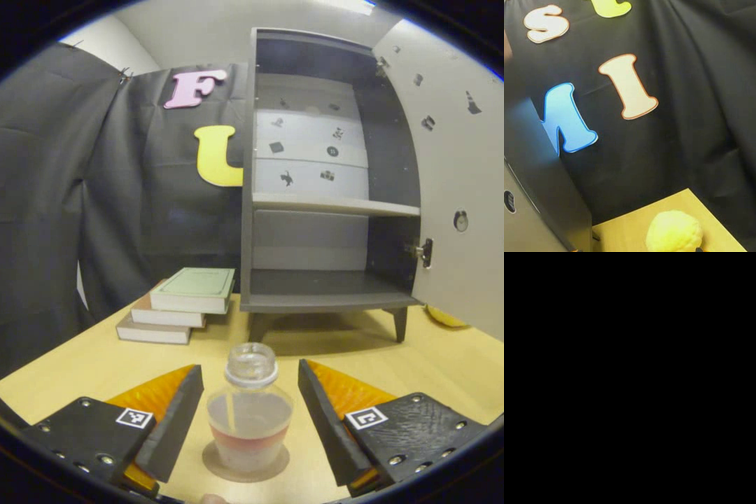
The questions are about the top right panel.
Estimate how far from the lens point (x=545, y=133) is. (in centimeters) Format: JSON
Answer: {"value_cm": 66.5}
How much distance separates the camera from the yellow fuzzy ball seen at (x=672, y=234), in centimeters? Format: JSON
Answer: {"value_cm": 50.5}
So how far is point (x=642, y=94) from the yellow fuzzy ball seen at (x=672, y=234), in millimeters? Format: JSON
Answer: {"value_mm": 615}
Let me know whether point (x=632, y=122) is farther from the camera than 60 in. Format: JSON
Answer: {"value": false}
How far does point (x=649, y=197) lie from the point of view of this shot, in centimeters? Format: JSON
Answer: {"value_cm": 90.8}
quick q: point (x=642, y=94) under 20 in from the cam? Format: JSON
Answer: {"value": false}
